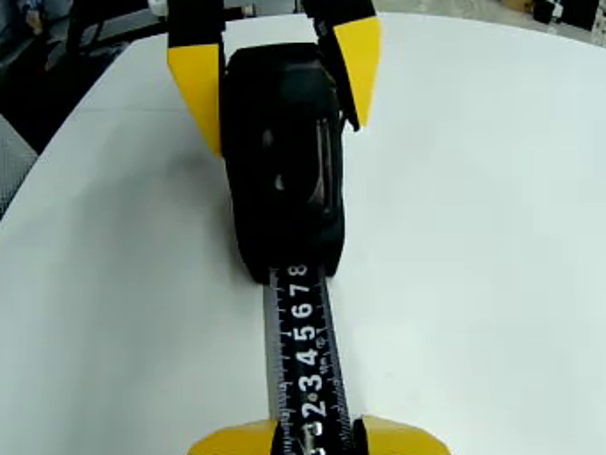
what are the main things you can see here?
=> a tape measure, yellow-tipped gripper fingers and a table
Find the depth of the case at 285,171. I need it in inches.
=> 5.2 inches
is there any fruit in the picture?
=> no, there isn't
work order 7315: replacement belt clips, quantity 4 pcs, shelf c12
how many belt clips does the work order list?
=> 4 pcs
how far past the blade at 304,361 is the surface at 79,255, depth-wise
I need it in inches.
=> 2.2 inches
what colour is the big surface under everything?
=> white
